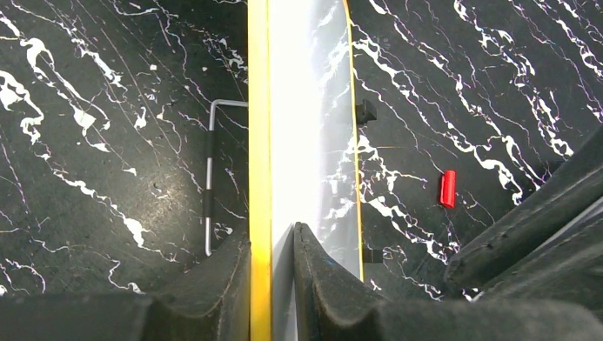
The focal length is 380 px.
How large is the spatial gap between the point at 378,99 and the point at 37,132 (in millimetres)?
343

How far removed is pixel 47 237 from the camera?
0.983 ft

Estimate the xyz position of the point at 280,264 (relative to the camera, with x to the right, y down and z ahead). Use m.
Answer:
(-0.007, 0.031, 0.123)

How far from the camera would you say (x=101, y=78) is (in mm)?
338

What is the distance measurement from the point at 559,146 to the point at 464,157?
0.164m

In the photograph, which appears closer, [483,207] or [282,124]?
[282,124]

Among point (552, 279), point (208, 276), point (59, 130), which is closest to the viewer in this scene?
point (208, 276)

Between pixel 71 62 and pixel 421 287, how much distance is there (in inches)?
16.40

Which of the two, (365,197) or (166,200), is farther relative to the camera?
(365,197)

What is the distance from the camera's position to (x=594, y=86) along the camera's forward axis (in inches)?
22.38

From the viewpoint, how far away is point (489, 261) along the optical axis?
13.2 centimetres

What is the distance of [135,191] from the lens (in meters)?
0.330

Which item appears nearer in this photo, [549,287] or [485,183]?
[549,287]

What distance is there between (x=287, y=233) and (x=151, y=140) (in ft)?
0.827

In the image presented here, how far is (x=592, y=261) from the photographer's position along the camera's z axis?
11.3 cm

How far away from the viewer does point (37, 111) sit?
315mm

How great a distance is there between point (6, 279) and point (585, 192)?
1.231ft

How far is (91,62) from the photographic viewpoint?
338mm

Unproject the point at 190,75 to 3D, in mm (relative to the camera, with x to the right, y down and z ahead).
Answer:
(-109, -94, 367)

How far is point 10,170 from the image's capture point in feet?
0.982

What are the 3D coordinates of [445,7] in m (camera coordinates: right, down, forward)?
(0.183, -0.209, 0.497)

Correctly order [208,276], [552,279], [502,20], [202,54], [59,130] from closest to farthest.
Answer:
[208,276], [552,279], [59,130], [202,54], [502,20]

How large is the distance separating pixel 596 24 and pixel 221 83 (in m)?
0.581
